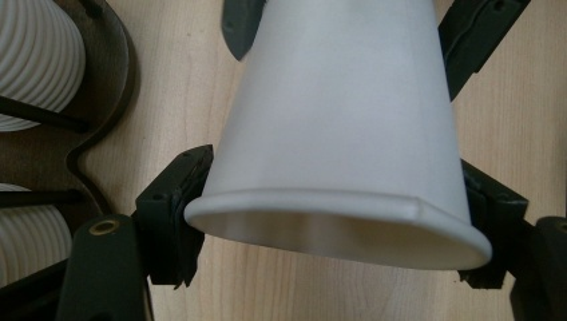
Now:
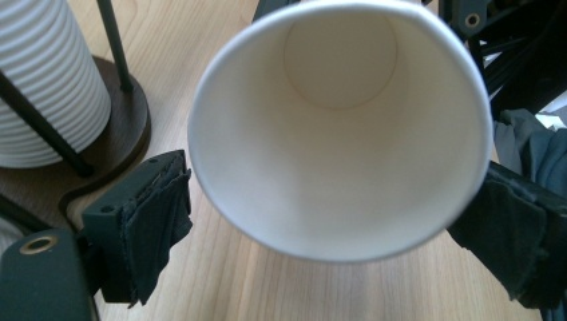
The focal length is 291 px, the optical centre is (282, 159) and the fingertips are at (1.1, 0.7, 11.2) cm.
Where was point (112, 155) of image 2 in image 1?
[104, 103]
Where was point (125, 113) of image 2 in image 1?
[102, 46]
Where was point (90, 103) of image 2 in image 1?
[54, 52]
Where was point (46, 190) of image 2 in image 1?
[50, 151]
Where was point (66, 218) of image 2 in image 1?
[79, 177]
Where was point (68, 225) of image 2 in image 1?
[83, 183]
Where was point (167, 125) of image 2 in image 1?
[155, 52]
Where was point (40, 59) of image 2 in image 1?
out of view
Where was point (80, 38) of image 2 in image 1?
out of view
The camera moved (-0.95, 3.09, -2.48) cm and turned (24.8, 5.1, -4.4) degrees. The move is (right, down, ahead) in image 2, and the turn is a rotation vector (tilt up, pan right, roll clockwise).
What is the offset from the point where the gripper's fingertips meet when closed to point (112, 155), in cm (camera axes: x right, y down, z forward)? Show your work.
Same point in image 1: (104, 103)
Lens distortion: small
Corrected for the turn = (104, 103) rotated by (-24.8, -5.1, 4.4) degrees = (66, 216)
Shift in y = 216 - 155 = 61 px
Pixels from centre = 216 - 159 = 57 px
Depth = (focal length · move down - pixels from centre · move ahead) / shift = (291 · 3.09 - 57 · (-2.48)) / 61 = (899.19 - (-141.36)) / 61 = 1040.55 / 61 = 17.1 cm
Right of the camera = (x - centre x) · depth / focal length = (112 - 282) · 17.1 / 291 = -10.0 cm
Down from the camera = (y - centre y) · depth / focal length = (155 - 159) · 17.1 / 291 = -0.2 cm
From the fingertips = (right, down, depth) - fingertips = (-10.0, -0.2, 17.1) - (1.1, 0.7, 11.2) = (-11.1, -0.9, 5.9) cm
Would closing now pinch that exact spot? no
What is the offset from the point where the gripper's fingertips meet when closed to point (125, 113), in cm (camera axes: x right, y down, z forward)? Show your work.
Same point in image 1: (102, 46)
Lens distortion: small
Corrected for the turn = (102, 46) rotated by (-24.8, -5.1, 4.4) degrees = (85, 161)
Shift in y = 161 - 113 = 48 px
Pixels from centre = 161 - 159 = 2 px
Depth = (focal length · move down - pixels from centre · move ahead) / shift = (291 · 3.09 - 2 · (-2.48)) / 48 = (899.19 - (-4.96)) / 48 = 904.15 / 48 = 18.8 cm
Right of the camera ≈ -10.3 cm
Down from the camera ≈ -3.1 cm
From the fingertips = (right, down, depth) - fingertips = (-10.3, -3.1, 18.8) - (1.1, 0.7, 11.2) = (-11.4, -3.8, 7.6) cm
Would closing now pinch that exact spot? no
